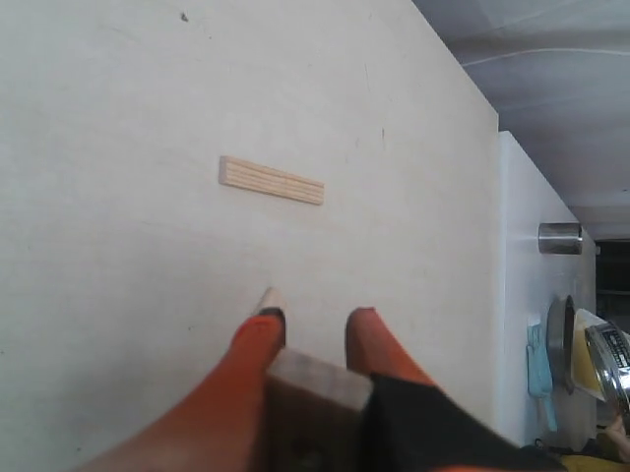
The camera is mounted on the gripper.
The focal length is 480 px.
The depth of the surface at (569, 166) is 129.4 centimeters.
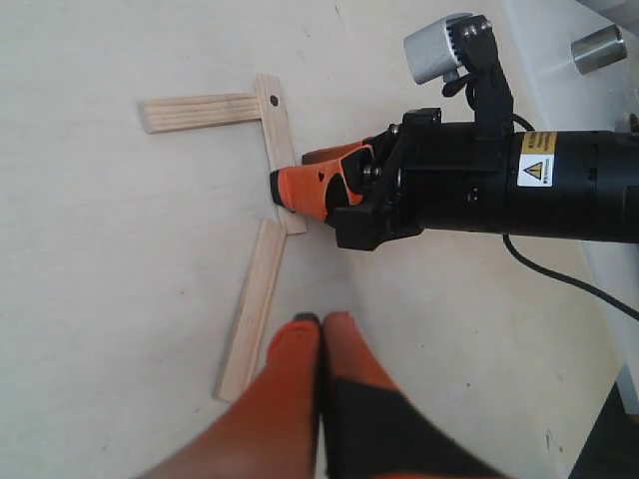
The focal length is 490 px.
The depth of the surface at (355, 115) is 41.4 centimeters.
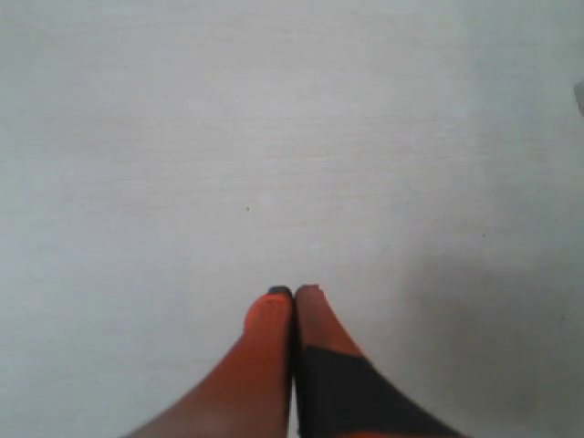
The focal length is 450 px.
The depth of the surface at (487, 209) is 23.6 centimeters.
